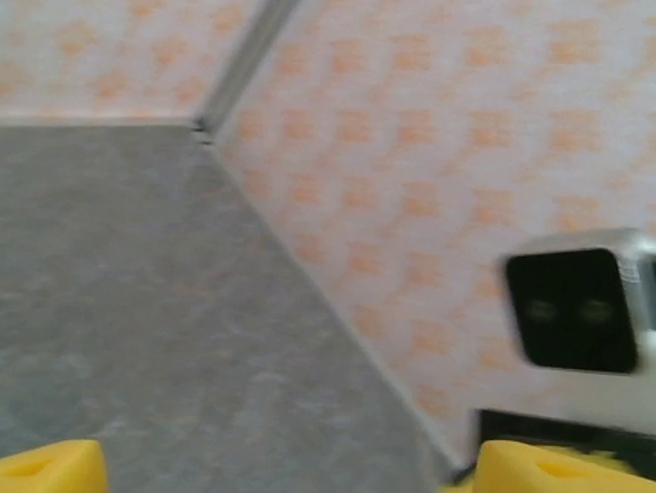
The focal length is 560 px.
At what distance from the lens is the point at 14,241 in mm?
515

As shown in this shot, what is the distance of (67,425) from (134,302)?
0.498 feet

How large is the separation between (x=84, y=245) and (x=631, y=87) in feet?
1.94

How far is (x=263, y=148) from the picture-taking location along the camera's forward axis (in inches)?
34.57

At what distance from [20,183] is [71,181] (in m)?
0.06

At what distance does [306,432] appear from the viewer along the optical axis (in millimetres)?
581

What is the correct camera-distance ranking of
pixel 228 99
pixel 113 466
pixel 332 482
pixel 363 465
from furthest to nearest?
1. pixel 228 99
2. pixel 363 465
3. pixel 332 482
4. pixel 113 466

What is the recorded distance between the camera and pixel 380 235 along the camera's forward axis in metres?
0.79

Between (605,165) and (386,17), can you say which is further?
(386,17)

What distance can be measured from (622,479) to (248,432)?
0.50 metres

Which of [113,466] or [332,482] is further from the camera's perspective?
[332,482]

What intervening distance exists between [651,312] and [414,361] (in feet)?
2.09

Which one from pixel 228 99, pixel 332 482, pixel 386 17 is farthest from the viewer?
pixel 228 99

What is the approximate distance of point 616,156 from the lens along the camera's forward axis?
24.55 inches

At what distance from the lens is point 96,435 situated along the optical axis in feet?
1.44

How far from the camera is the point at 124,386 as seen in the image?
486 mm

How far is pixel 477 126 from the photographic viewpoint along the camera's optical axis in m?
0.70

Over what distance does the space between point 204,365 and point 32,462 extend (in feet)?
1.62

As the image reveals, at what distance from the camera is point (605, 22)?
60.9cm

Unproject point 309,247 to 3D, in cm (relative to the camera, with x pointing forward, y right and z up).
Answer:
(86.0, -3.0, -0.1)

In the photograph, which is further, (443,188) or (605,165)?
(443,188)

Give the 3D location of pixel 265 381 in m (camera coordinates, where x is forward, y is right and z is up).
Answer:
(0.593, -0.068, -0.144)

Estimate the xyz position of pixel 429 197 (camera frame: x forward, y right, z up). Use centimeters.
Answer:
(74.4, 13.0, 6.4)
